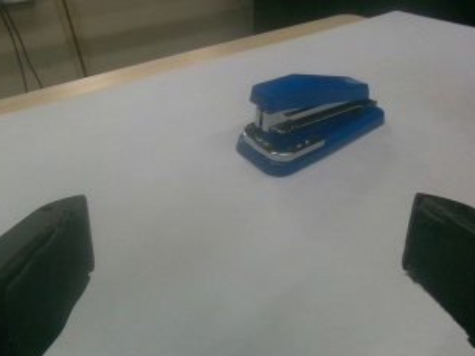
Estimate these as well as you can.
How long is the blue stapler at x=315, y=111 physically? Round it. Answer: 12 cm end to end.
